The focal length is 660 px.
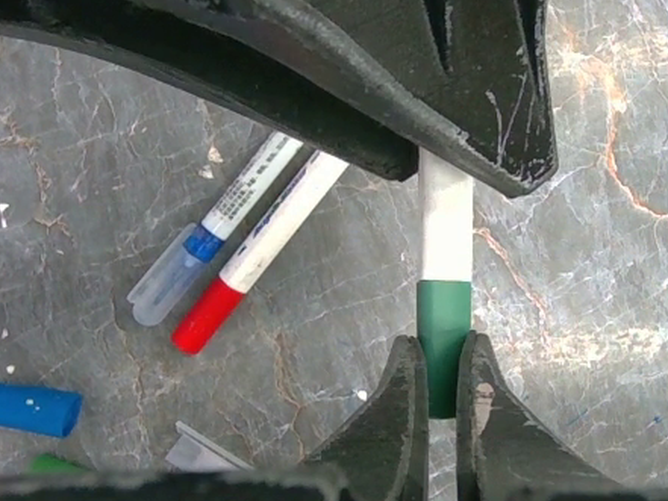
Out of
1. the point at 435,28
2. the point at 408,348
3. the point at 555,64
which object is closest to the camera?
the point at 435,28

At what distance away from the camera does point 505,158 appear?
0.390ft

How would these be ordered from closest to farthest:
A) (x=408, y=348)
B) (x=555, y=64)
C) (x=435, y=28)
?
(x=435, y=28), (x=408, y=348), (x=555, y=64)

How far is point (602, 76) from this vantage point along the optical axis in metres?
0.261

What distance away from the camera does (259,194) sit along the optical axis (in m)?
0.257

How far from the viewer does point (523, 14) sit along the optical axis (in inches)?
4.52

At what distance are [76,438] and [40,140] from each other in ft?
0.373

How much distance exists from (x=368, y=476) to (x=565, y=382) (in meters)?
0.214

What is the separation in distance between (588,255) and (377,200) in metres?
0.091

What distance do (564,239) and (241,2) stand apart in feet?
0.707

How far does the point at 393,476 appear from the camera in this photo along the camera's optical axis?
0.074 meters

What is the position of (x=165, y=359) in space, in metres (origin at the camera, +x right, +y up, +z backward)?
(-0.063, -0.043, -0.269)

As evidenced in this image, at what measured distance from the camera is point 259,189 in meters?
0.255

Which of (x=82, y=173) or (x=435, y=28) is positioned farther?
(x=82, y=173)

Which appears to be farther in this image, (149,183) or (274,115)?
(149,183)

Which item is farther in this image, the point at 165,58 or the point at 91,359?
the point at 91,359

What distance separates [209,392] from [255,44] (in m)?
0.200

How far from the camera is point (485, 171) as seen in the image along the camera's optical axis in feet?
0.390

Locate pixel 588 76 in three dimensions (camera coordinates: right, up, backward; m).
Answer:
(0.106, 0.073, -0.261)

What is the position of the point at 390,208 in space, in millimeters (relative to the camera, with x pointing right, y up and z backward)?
(24, 17, -265)

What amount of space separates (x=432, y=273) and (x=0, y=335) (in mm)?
199

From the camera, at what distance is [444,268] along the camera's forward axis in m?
0.133

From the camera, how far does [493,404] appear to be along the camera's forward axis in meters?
0.097
